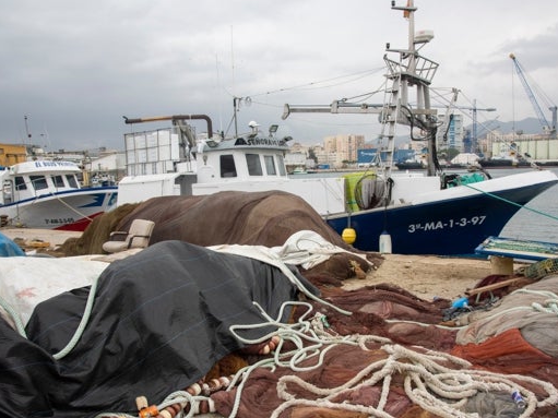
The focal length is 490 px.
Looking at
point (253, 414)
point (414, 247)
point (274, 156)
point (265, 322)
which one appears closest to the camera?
point (253, 414)

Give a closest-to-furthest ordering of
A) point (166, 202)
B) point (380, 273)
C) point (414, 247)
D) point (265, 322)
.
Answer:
point (265, 322) < point (380, 273) < point (166, 202) < point (414, 247)

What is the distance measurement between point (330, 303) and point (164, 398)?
6.74 feet

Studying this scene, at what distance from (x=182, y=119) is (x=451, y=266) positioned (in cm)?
1079

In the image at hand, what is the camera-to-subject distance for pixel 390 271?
276 inches

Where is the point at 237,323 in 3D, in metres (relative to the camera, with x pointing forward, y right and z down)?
(3.45, -0.29, 0.80)

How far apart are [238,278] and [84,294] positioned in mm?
1183

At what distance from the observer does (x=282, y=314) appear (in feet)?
13.2

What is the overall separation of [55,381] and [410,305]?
10.4 feet

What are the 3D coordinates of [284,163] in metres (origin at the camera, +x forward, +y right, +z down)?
(12.94, 0.14, -1.20)

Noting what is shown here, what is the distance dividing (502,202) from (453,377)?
312 inches

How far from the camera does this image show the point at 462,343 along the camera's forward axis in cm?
346

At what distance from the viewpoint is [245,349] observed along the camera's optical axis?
3343mm

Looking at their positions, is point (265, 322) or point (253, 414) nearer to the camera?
point (253, 414)

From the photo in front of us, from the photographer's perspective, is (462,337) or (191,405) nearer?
(191,405)

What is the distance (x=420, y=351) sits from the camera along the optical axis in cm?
314

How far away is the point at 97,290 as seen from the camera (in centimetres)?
305

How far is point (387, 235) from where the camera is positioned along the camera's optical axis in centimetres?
1006

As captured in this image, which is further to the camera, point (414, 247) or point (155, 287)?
point (414, 247)

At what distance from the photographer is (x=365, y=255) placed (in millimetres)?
7633

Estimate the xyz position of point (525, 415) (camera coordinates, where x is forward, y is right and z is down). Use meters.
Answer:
(2.30, 1.16, 0.97)

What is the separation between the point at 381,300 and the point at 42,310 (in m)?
2.90

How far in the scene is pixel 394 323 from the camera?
396 cm
